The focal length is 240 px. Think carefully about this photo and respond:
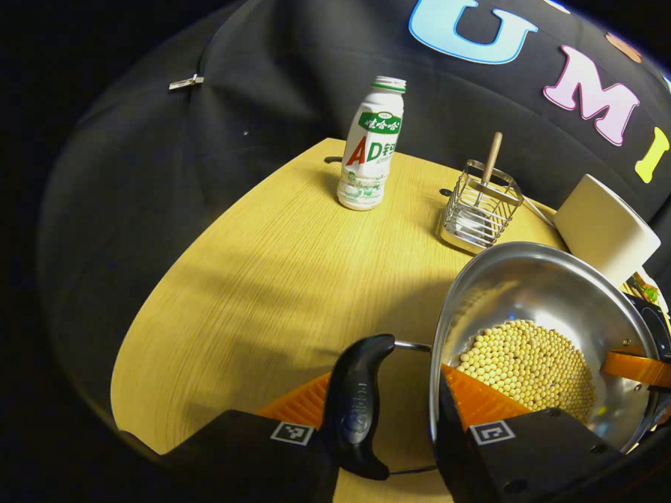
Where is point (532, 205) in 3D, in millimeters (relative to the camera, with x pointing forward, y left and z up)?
(413, -441, 132)

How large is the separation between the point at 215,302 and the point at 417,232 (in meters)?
0.247

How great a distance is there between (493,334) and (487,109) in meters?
0.615

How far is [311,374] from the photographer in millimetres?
158

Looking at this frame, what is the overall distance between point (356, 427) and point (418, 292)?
6.97 inches

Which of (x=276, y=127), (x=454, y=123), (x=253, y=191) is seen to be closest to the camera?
(x=253, y=191)

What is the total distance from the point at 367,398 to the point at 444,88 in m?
0.673

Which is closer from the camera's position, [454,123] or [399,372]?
[399,372]

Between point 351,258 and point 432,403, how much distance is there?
0.187 meters

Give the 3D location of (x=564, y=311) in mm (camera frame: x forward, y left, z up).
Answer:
(159, -231, -71)

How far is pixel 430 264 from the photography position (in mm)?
255

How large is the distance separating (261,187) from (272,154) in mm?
354

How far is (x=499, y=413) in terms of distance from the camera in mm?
57

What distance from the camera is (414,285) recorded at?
0.758 ft

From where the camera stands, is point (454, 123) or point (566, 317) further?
point (454, 123)

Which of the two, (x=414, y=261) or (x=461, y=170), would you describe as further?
(x=461, y=170)

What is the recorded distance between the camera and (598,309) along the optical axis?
12.9 centimetres

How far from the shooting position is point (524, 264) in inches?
6.33

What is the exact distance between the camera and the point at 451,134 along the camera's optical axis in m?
0.515

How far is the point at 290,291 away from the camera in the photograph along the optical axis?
212mm

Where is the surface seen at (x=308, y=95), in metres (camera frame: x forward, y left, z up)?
(0.482, 0.100, 0.435)

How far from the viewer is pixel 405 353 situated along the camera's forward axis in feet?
0.555

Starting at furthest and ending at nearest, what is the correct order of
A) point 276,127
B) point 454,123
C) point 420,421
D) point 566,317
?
point 276,127 → point 454,123 → point 566,317 → point 420,421
